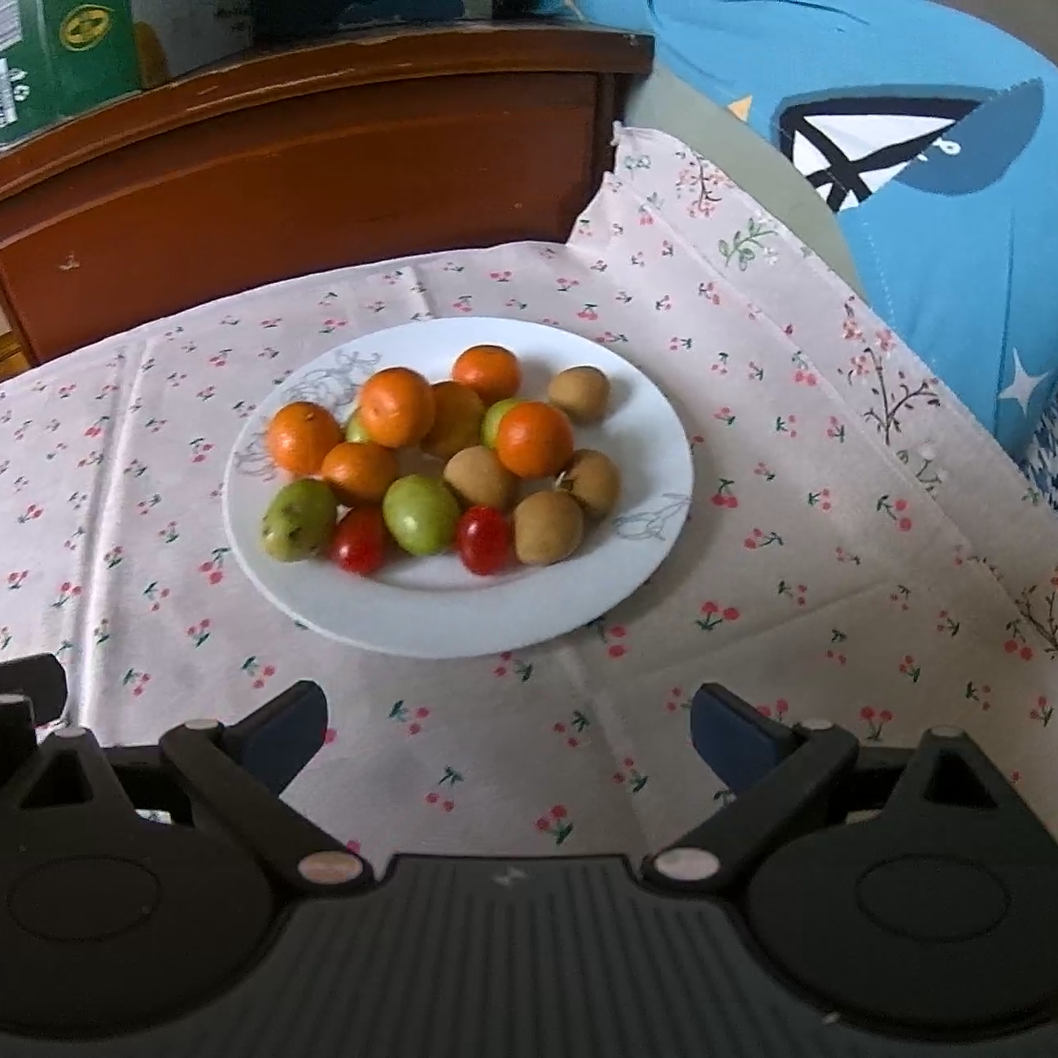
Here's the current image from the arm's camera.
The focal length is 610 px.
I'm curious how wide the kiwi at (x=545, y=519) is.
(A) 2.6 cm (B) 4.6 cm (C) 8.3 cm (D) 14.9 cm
A
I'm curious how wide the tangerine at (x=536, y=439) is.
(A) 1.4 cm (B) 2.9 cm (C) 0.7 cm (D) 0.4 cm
B
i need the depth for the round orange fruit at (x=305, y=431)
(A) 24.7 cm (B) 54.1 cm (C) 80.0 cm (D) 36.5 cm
A
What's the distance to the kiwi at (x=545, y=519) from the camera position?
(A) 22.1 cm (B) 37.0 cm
A
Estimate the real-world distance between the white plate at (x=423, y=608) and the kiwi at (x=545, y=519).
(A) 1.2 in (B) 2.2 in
B
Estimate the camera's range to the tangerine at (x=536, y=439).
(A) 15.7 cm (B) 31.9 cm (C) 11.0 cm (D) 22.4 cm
D
